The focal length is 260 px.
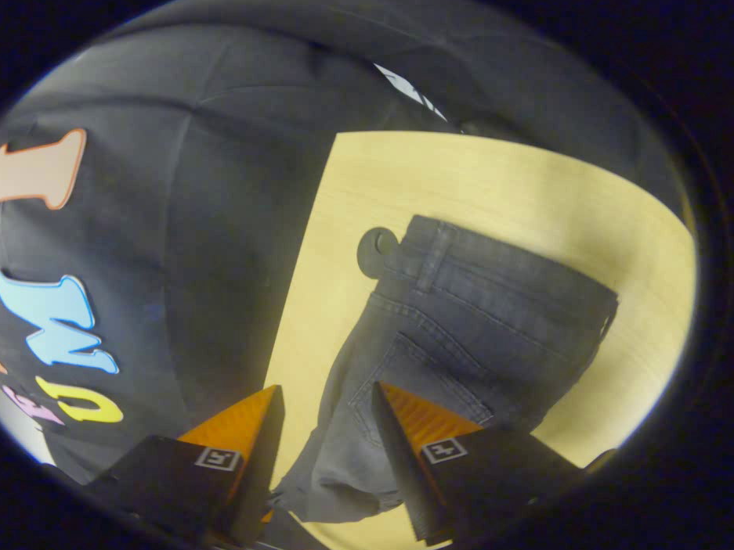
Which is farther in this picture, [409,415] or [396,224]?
[396,224]

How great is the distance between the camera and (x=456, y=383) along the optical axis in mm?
185

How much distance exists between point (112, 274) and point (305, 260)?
0.360 metres

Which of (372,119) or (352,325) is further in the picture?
(372,119)

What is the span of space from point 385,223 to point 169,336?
19.09 inches

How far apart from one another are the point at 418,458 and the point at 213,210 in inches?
17.22

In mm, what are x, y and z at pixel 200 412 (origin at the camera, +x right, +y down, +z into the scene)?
(-492, 494, 531)

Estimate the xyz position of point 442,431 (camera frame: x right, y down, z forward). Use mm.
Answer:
(35, 72, 82)

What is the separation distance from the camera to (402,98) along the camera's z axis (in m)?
0.370

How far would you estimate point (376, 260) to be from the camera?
284 millimetres

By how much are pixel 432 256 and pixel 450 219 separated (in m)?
0.042

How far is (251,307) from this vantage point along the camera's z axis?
18.55 inches

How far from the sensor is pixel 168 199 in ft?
0.943

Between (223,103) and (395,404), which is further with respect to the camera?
(223,103)

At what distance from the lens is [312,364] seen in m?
0.369

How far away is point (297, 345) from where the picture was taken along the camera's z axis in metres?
0.408

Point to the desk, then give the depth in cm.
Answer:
[486,181], 18.9 cm

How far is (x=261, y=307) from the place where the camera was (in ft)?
1.591

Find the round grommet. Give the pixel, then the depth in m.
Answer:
(374, 249), 0.286 m
